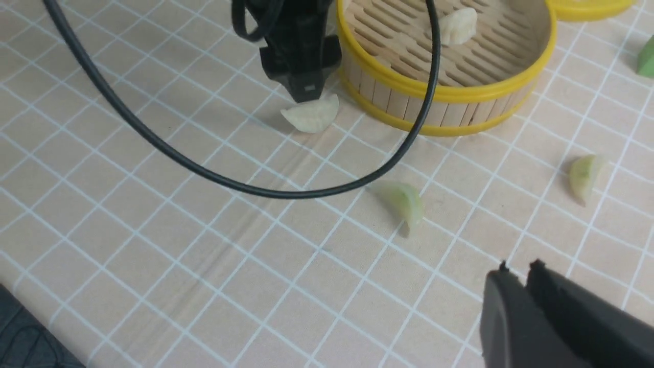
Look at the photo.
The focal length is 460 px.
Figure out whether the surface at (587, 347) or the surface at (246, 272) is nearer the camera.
the surface at (587, 347)
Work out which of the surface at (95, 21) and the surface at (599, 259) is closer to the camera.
the surface at (599, 259)
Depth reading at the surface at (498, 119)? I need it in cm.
roughly 47.2 cm
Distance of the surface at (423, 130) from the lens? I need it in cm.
roughly 46.6 cm
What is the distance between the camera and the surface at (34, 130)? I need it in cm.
roughly 47.5 cm
